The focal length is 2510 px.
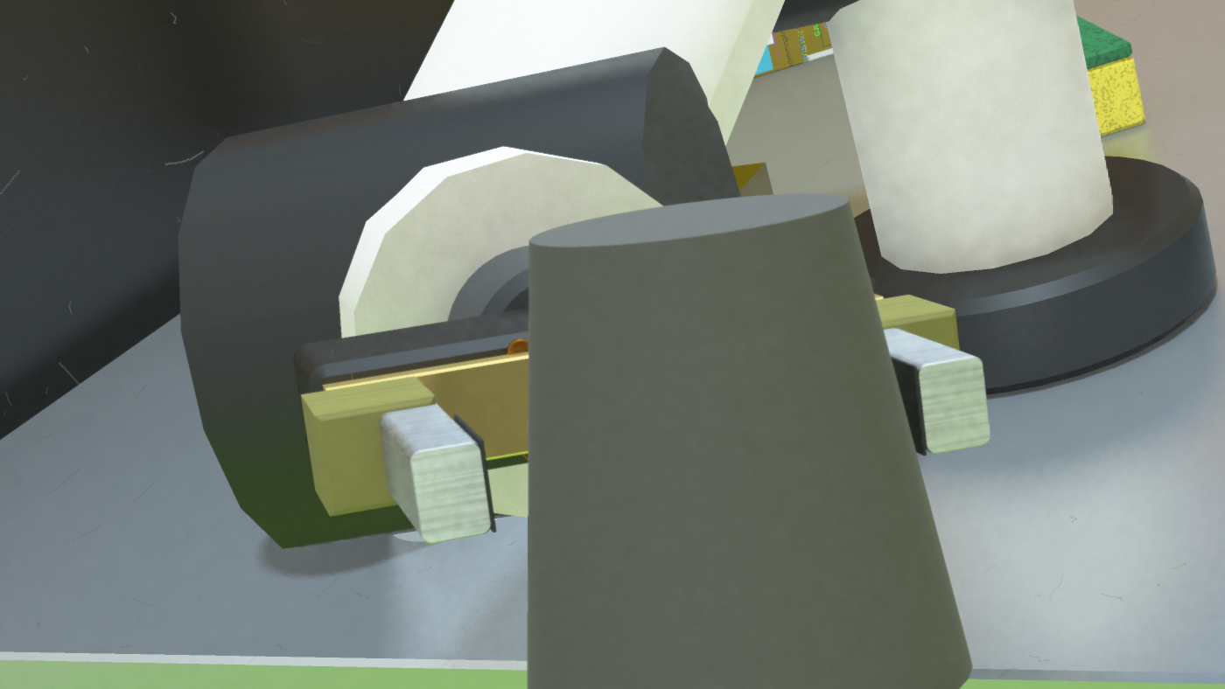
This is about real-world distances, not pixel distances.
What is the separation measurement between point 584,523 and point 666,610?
1.9cm

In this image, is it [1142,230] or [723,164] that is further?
[1142,230]

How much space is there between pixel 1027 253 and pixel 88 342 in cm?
49.2

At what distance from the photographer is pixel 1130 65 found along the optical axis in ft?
3.457

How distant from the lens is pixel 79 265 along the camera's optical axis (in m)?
1.155

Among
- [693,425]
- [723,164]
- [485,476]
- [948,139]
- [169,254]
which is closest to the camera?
[693,425]

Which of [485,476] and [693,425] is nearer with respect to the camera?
[693,425]

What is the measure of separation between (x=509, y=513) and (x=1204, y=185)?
1.598ft

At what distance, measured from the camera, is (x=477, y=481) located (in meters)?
0.411

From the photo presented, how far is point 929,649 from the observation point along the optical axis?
0.394 meters

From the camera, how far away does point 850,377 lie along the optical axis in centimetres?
38.9

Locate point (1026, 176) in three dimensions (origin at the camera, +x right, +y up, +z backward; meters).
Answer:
(0.139, 0.056, -0.841)

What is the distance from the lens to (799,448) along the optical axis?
383 millimetres

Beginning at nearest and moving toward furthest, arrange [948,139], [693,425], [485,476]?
[693,425] → [485,476] → [948,139]

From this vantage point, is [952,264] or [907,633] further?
[952,264]

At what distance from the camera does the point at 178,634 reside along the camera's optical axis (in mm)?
832

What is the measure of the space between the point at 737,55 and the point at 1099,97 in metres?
0.427

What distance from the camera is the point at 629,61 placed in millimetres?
609

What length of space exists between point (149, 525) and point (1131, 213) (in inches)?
14.73

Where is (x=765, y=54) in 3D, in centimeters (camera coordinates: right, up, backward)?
(7.9, 14.9, -129.3)

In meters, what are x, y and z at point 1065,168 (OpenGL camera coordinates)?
(0.153, 0.059, -0.847)

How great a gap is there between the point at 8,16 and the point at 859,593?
0.821 metres

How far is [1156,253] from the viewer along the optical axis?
2.740 ft
